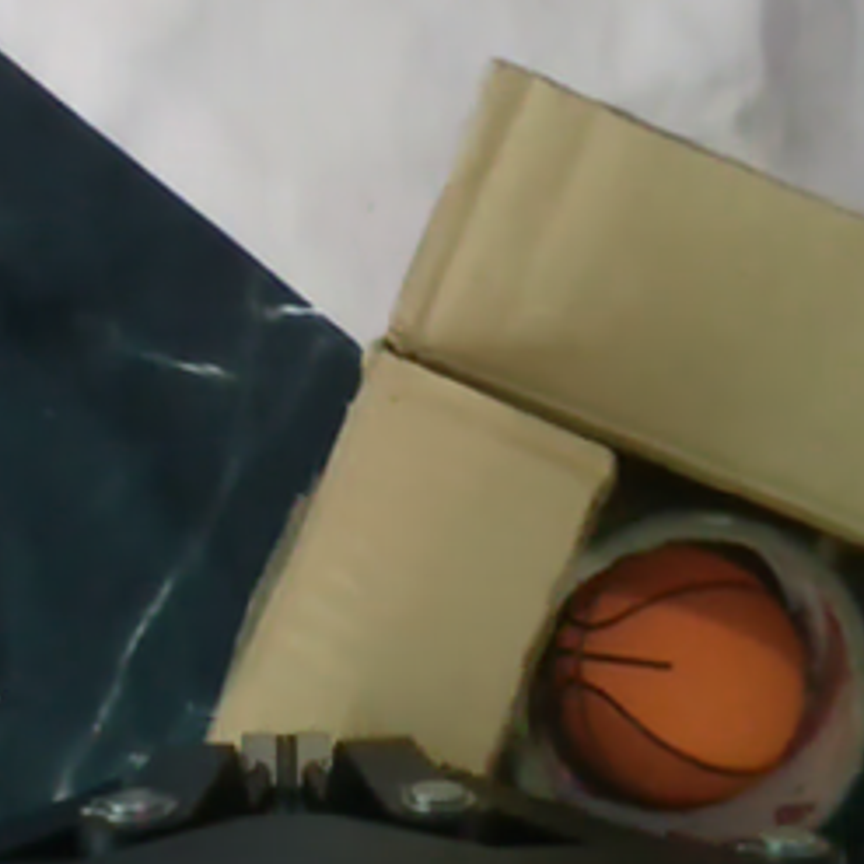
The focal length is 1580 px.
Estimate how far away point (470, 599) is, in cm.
27.8
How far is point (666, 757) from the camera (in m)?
0.363
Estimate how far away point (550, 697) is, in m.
0.373
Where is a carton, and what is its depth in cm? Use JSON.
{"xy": [673, 320], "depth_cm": 26.7}
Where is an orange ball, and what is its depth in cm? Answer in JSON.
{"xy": [673, 659], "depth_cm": 36.0}
